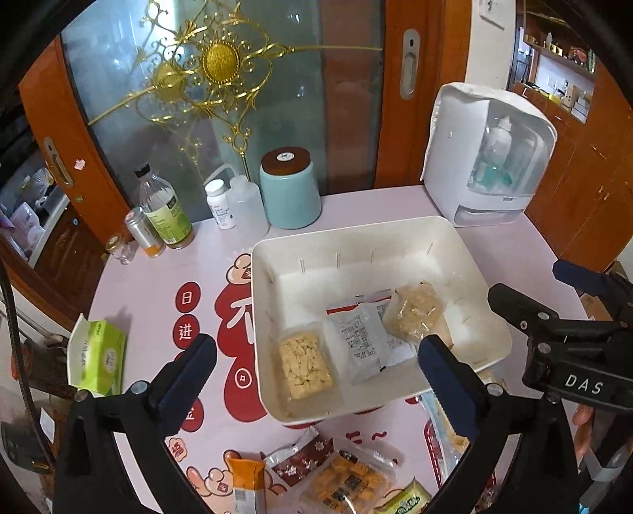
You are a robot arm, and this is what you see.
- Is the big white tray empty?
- No, there are food packs in it.
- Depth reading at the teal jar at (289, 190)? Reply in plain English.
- It's roughly 15.6 in from the lens.
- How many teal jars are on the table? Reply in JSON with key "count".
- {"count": 1}
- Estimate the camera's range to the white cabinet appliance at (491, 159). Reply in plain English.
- That's 13.1 in.
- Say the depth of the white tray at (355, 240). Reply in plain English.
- Depth: 14.5 in.
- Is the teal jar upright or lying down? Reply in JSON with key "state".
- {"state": "upright"}
